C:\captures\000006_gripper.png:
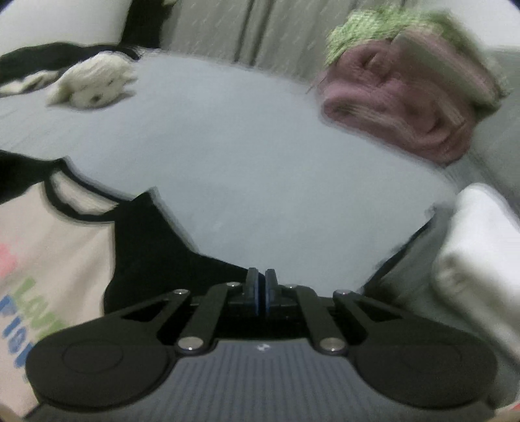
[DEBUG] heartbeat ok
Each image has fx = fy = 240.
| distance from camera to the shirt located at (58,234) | 16 centimetres |
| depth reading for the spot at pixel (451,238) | 15 centimetres |
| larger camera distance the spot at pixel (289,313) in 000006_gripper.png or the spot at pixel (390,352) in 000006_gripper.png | The spot at pixel (289,313) in 000006_gripper.png |
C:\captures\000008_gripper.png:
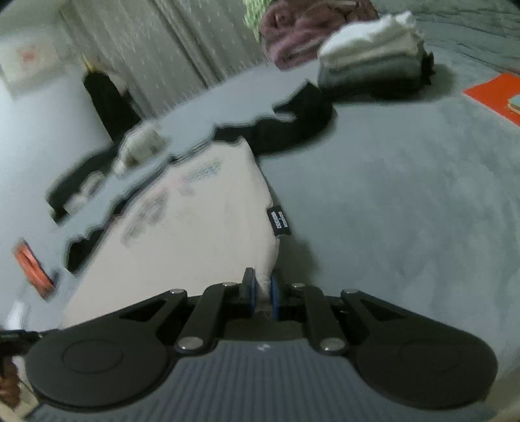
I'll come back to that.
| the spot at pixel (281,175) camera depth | 29 centimetres |
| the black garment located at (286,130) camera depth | 33 centimetres |
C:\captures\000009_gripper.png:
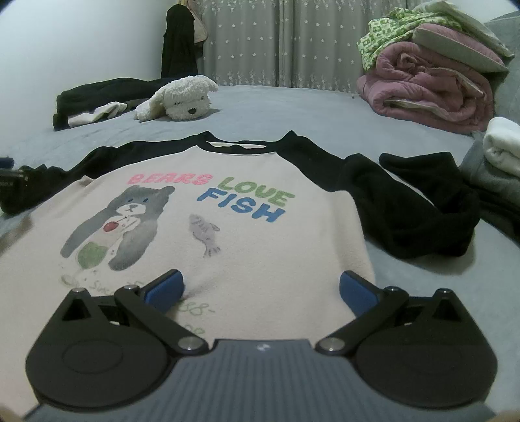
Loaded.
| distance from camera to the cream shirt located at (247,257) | 16 centimetres |
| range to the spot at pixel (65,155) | 38 centimetres |
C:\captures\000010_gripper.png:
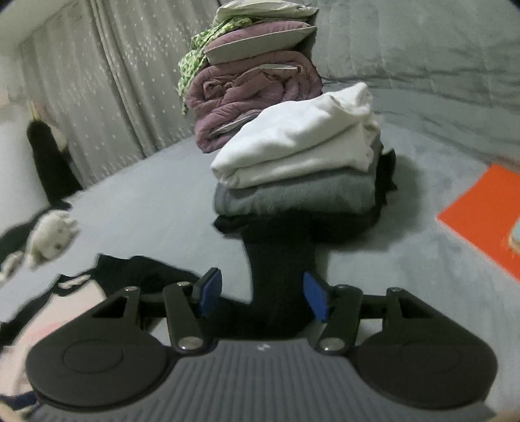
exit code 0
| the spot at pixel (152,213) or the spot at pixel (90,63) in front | The spot at pixel (152,213) |
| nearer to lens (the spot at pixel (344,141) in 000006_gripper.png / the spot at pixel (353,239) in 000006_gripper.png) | The spot at pixel (353,239) in 000006_gripper.png |
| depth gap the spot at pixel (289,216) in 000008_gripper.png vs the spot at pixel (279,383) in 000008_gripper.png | 19 centimetres |
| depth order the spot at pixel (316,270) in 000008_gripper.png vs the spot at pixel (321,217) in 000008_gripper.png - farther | The spot at pixel (321,217) in 000008_gripper.png |
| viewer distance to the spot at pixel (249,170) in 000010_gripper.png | 27 centimetres |
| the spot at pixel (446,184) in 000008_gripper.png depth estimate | 16 centimetres |
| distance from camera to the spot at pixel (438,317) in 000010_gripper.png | 6 centimetres |
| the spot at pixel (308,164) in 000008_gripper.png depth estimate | 28 centimetres |
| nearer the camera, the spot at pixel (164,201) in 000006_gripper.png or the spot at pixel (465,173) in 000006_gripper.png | The spot at pixel (164,201) in 000006_gripper.png |
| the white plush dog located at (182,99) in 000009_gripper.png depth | 52 centimetres |
